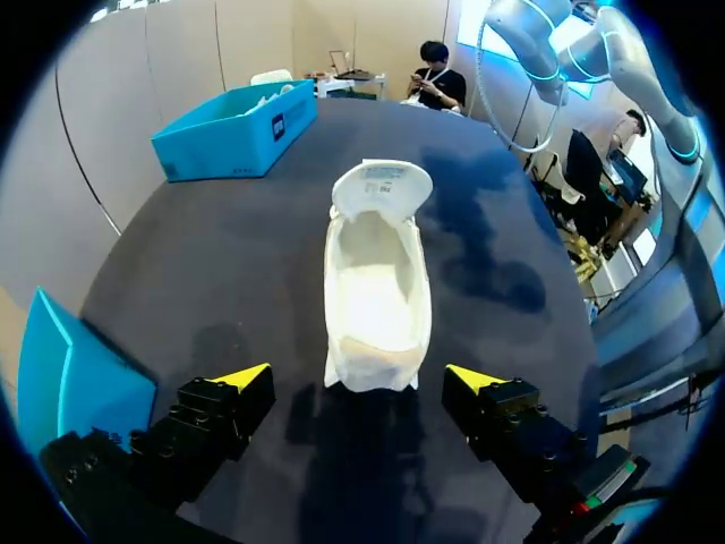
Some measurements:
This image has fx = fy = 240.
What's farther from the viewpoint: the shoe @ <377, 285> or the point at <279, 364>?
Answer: shoe @ <377, 285>
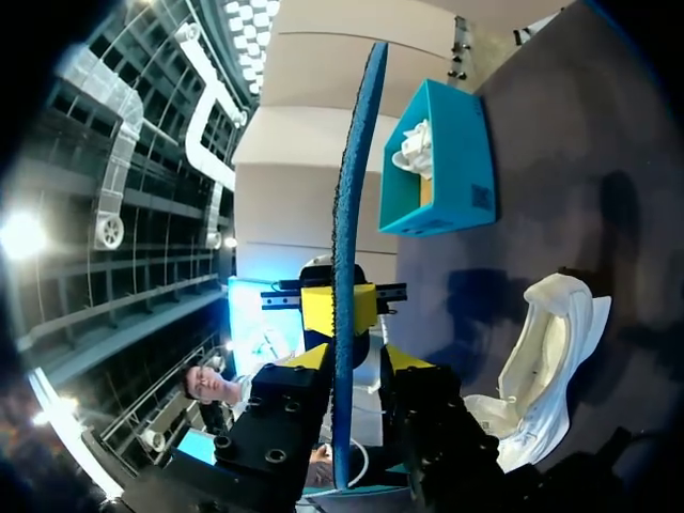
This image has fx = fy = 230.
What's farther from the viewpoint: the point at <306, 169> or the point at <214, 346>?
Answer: point at <214, 346>
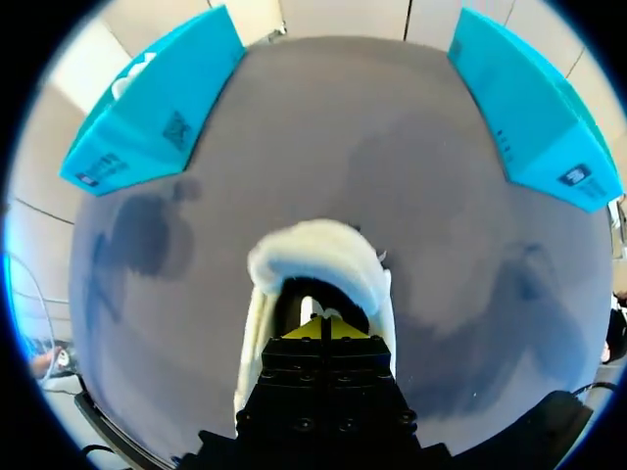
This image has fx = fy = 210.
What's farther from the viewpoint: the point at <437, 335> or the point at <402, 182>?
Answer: point at <402, 182>
